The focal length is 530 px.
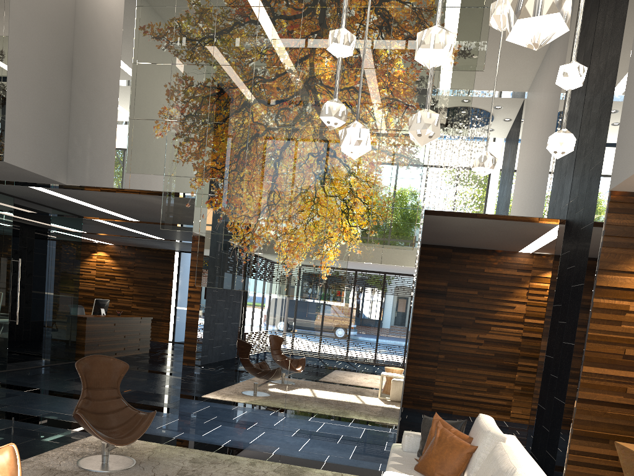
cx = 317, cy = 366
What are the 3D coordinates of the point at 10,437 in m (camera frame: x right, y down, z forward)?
(-3.00, 0.69, 5.23)

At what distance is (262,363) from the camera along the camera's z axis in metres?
6.65

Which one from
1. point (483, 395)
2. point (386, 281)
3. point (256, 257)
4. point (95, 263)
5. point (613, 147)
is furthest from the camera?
point (95, 263)

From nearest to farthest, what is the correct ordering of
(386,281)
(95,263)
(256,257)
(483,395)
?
(256,257)
(386,281)
(483,395)
(95,263)

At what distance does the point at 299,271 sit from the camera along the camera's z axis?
5.52 metres

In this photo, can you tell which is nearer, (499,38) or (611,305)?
(611,305)

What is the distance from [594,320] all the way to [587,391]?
622mm

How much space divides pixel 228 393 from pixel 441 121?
13.4 ft

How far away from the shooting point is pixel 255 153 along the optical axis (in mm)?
5502

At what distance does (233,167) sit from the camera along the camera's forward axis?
5559 mm

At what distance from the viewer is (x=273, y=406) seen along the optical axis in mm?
6670

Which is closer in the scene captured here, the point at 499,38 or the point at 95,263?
the point at 499,38

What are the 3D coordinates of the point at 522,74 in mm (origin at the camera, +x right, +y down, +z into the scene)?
(2234, -3163, 5794)

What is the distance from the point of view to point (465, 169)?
599 centimetres

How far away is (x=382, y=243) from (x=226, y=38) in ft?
8.71

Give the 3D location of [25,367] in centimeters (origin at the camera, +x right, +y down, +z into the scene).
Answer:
(-498, 1, 913)

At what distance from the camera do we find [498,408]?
29.4ft

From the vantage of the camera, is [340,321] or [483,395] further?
[483,395]

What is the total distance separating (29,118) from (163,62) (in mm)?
1855

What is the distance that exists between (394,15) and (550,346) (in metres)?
3.70

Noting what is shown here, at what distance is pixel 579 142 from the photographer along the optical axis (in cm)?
568

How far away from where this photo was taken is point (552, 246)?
7.78 meters

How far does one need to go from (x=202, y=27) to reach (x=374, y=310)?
348 cm
